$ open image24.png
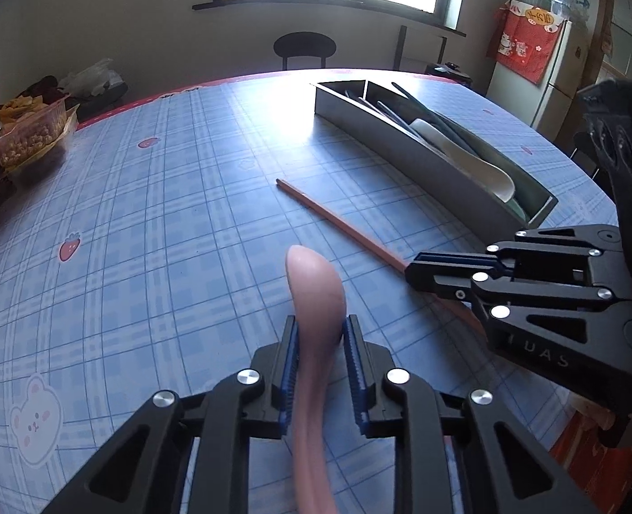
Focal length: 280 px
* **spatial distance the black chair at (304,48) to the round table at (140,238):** 41.7 inches
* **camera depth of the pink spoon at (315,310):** 4.5 inches
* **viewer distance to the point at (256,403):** 2.8 inches
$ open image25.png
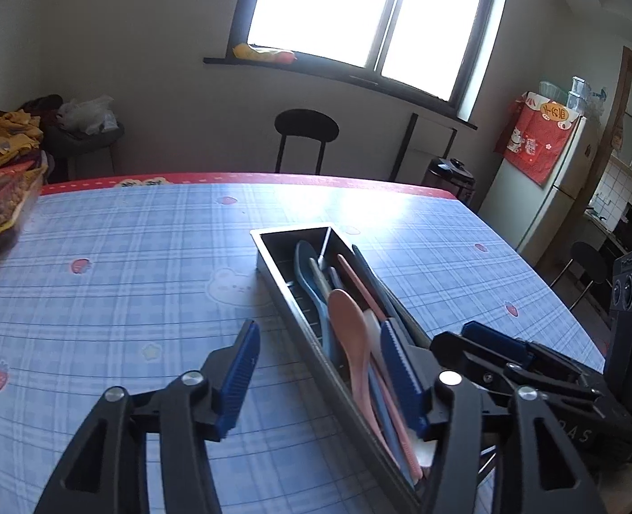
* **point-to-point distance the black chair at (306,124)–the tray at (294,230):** 32.1 inches
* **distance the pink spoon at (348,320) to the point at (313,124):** 36.5 inches
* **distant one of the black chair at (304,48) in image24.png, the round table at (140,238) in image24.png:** The black chair
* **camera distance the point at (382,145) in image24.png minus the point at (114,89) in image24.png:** -14.1 inches
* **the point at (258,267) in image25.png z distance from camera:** 11.0 inches
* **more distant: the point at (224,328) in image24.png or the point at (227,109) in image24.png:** The point at (227,109) in image24.png
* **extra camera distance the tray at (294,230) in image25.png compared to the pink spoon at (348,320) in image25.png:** 3.3 inches
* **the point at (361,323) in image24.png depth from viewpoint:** 5.6 inches
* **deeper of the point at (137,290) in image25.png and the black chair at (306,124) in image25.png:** The black chair at (306,124) in image25.png
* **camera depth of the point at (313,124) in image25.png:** 37.4 inches
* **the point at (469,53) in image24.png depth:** 49.5 inches
